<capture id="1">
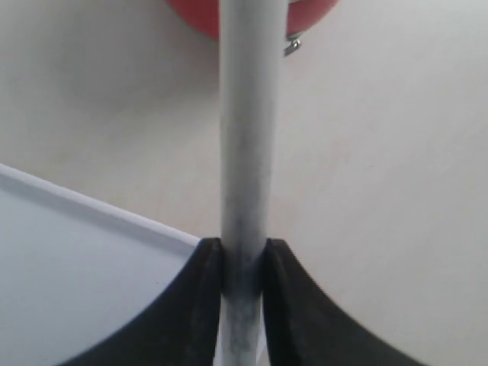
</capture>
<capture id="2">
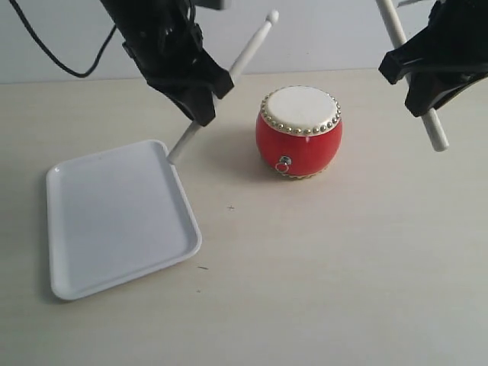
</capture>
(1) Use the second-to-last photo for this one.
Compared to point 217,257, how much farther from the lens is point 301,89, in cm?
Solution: Around 18.4 cm deeper.
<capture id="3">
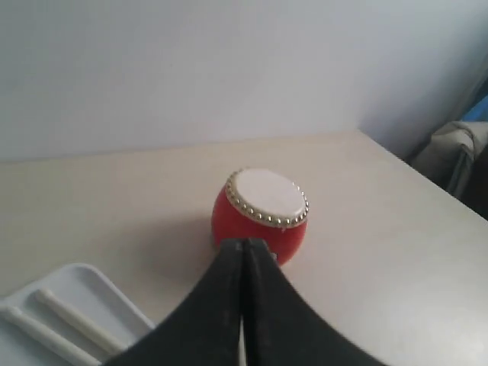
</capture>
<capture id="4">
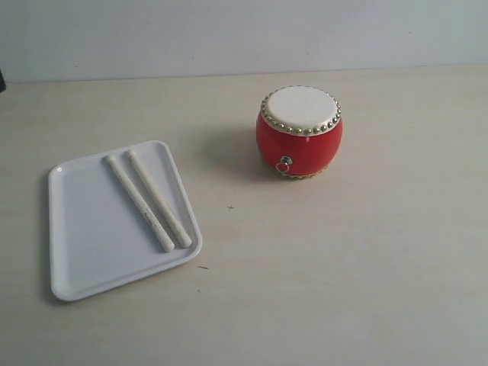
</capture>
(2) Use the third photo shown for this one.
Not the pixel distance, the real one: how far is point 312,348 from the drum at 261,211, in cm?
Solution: approx 42.5 cm
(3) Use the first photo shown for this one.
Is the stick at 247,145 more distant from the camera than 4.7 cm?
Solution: yes
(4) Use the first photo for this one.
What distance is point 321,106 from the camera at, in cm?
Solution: Roughly 28.8 cm from the viewpoint.
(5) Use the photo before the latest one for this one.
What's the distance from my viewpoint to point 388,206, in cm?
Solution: Its depth is about 79.5 cm.
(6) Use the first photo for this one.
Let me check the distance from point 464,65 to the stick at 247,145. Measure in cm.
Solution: I get 28.8 cm.
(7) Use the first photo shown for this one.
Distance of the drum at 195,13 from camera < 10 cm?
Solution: no
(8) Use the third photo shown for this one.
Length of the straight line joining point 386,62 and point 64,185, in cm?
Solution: About 79.1 cm apart.
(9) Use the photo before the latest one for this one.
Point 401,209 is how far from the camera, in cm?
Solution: The camera is 80.0 cm from point 401,209.
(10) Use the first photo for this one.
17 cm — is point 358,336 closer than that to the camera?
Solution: yes
